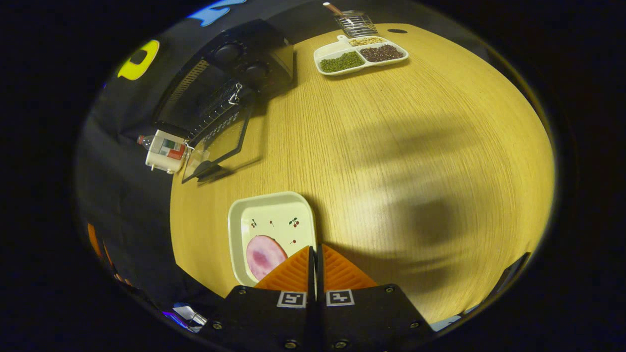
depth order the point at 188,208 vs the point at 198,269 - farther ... the point at 188,208
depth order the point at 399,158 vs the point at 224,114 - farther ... the point at 224,114
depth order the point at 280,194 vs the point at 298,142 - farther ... the point at 298,142
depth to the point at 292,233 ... 6.3 inches
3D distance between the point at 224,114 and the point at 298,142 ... 6.5 inches
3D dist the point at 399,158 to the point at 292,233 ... 5.4 inches
